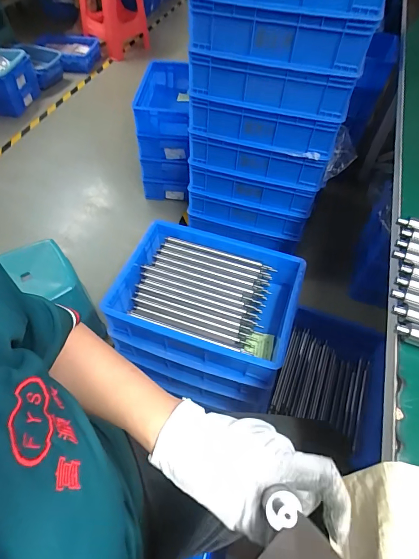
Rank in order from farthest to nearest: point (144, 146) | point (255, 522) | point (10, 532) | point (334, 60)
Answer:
point (144, 146), point (334, 60), point (255, 522), point (10, 532)

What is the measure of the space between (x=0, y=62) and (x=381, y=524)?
7.883 ft

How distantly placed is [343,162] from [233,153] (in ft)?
1.871

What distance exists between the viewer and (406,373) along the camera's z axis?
33.4cm

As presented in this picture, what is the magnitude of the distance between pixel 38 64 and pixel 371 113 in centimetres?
191.6

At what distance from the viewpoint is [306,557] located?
0.179 m

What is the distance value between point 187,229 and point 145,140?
0.626m

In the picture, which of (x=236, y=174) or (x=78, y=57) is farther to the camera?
(x=78, y=57)

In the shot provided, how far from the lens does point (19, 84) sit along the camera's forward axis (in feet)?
5.955

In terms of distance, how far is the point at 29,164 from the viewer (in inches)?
68.45

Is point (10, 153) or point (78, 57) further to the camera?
point (78, 57)

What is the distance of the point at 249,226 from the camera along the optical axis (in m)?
1.187

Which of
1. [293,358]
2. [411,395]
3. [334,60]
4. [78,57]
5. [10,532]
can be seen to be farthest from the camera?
[78,57]

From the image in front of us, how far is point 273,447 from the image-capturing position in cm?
24.1

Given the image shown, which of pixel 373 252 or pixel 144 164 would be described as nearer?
pixel 373 252

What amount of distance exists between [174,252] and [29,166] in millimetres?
1283

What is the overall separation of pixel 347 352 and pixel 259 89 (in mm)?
793

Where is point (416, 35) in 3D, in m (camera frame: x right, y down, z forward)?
(0.518, -0.612, 0.909)

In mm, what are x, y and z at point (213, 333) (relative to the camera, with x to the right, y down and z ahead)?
(8, 121, 784)

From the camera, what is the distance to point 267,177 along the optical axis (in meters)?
1.025

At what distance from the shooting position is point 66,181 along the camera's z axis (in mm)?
1691

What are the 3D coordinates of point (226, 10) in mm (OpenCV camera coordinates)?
(33, -560, 742)

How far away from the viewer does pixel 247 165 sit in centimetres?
102.2
